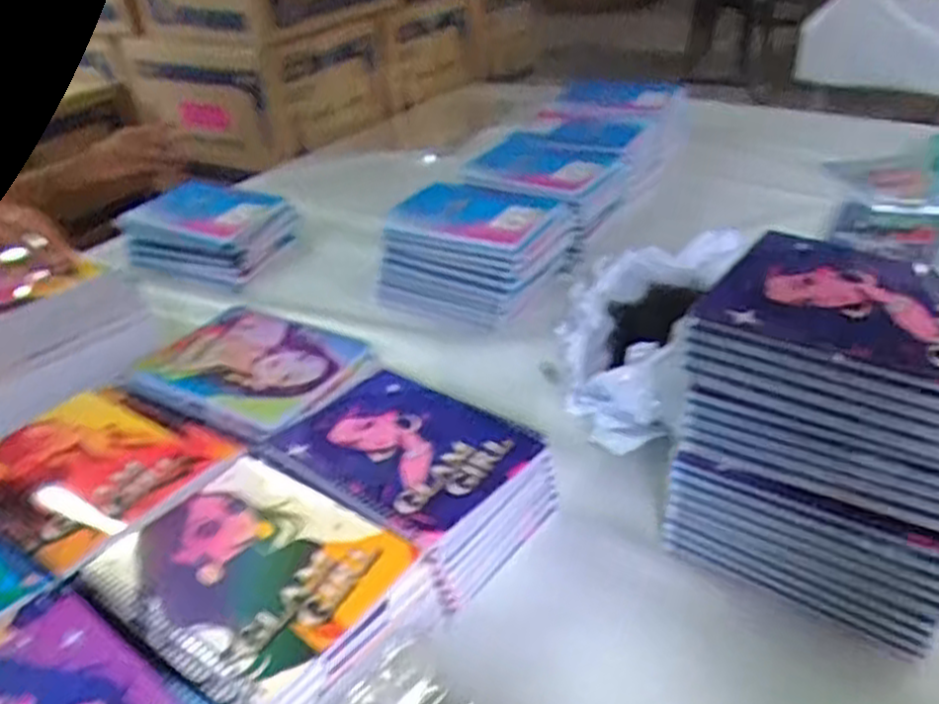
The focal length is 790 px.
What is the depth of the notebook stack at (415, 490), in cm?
68.4
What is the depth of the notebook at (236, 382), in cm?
78.9
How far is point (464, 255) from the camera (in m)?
0.992
